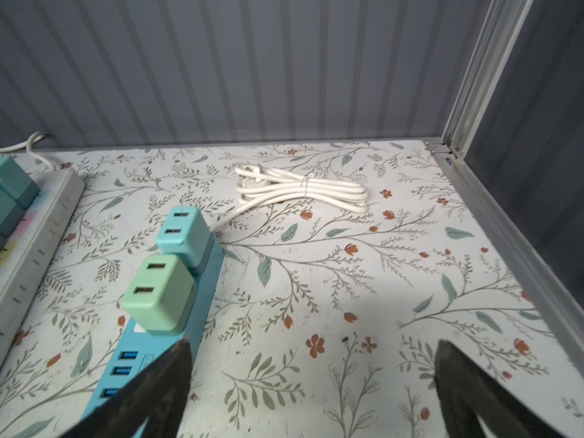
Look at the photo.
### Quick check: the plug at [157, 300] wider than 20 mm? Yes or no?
Yes

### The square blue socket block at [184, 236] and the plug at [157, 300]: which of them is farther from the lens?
The square blue socket block

